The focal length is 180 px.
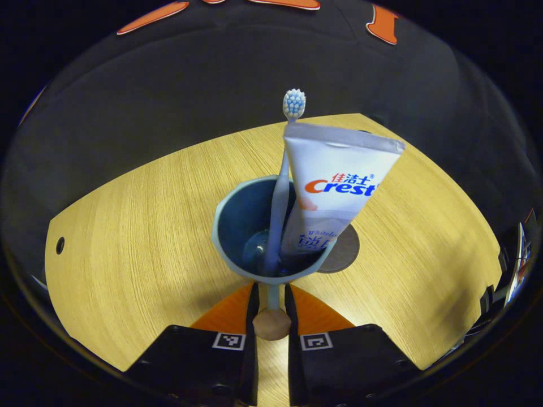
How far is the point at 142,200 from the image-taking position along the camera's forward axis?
0.290 m

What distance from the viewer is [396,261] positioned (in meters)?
0.207

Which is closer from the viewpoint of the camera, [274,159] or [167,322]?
[167,322]

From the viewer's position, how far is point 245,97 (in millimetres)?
301

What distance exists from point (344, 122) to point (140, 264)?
57.9 centimetres

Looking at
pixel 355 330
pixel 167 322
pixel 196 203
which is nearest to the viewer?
pixel 355 330

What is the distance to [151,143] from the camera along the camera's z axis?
0.939ft

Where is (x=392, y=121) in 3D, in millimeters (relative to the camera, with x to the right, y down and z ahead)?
(365, -285, 405)

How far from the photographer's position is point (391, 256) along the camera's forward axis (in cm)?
21.2

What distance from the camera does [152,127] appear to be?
10.26 inches

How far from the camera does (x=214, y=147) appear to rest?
359mm

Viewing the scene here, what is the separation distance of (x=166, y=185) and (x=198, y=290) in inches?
9.08

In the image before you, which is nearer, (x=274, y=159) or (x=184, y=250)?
(x=184, y=250)

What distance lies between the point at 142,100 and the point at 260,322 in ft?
1.240

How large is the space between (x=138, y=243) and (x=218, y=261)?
15.6cm

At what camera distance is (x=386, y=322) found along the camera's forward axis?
0.501 feet

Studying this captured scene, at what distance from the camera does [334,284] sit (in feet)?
0.640

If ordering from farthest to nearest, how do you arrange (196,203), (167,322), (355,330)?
(196,203)
(167,322)
(355,330)

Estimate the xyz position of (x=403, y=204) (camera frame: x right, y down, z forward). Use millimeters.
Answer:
(239, 0, 266)

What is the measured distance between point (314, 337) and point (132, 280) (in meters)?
0.285

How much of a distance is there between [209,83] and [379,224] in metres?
0.396

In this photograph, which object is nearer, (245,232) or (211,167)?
(245,232)

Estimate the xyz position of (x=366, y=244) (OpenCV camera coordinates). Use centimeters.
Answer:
(13.6, 6.5, 22.6)
